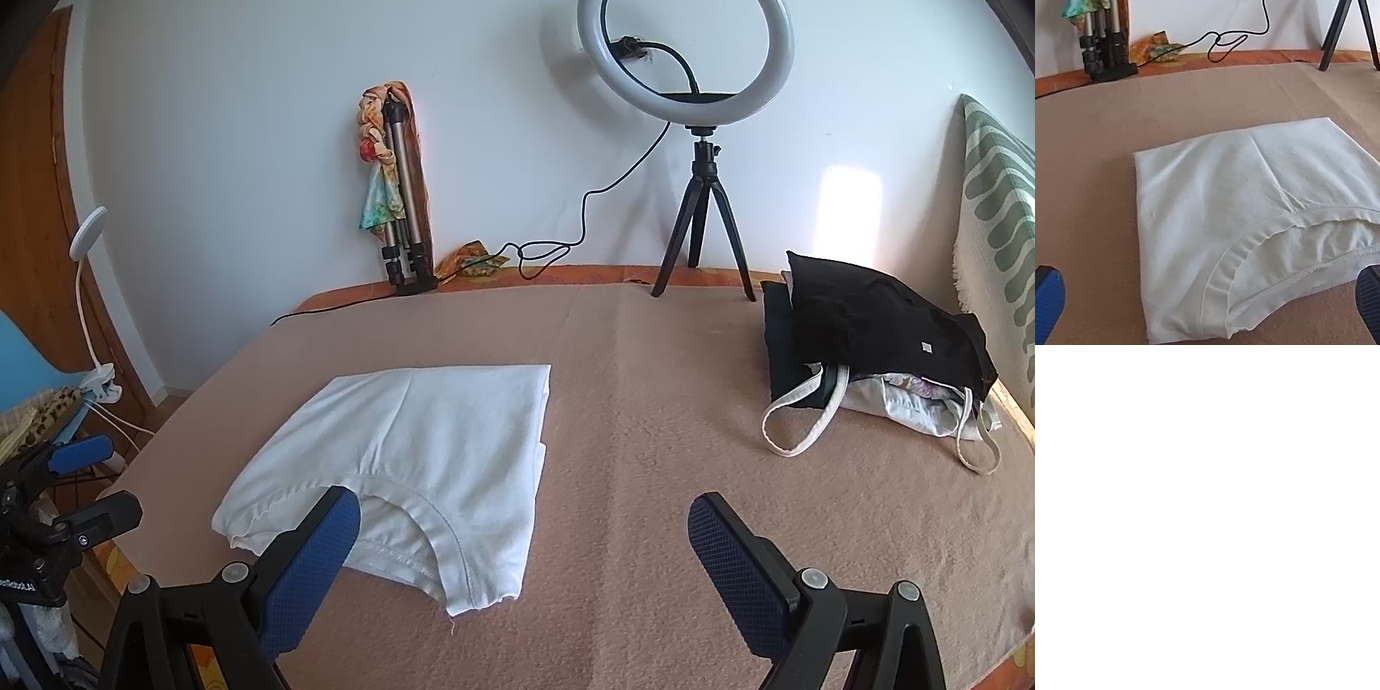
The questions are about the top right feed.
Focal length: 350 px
**Question:** Find the distance between the tan blanket located at (1036, 187) and the camera. (Unit: cm) Format: JSON
**Answer:** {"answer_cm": 33.2}

**Question:** Camera-wise, the white garment located at (1263, 209) or point (1213, 333), which is closer? Format: JSON
**Answer:** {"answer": "point (1213, 333)"}

**Question:** Range to point (1285, 142)? (Unit: cm) Format: JSON
**Answer:** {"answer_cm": 32.6}

**Question:** How far is point (1190, 72) from where the picture was taken? (Unit: cm) Format: JSON
**Answer:** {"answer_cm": 54.4}

**Question:** How far is point (1188, 146) from where the picture was taken? (Unit: cm) Format: JSON
**Answer:** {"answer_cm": 33.7}

**Question:** 40 centimeters: is point (1271, 236) farther than that from the camera? Format: JSON
**Answer:** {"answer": false}

**Question:** Quick one: depth of point (1190, 290)? (Unit: cm) Format: JSON
**Answer:** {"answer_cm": 21.2}

